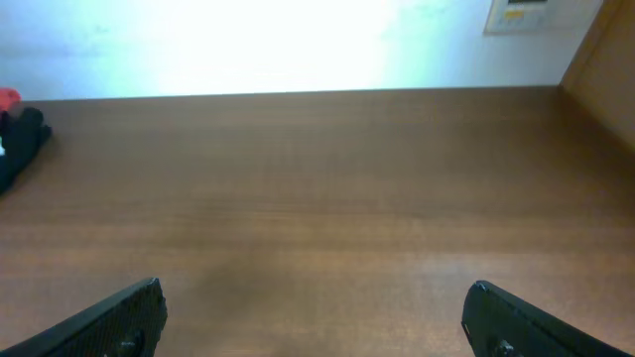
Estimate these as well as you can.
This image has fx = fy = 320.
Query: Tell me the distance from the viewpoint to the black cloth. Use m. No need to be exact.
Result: 0.66 m
